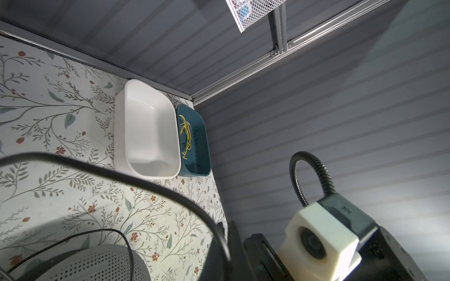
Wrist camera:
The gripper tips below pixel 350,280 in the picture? No.
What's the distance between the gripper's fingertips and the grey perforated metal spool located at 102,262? 262 millimeters.
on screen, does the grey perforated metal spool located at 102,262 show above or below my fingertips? Below.
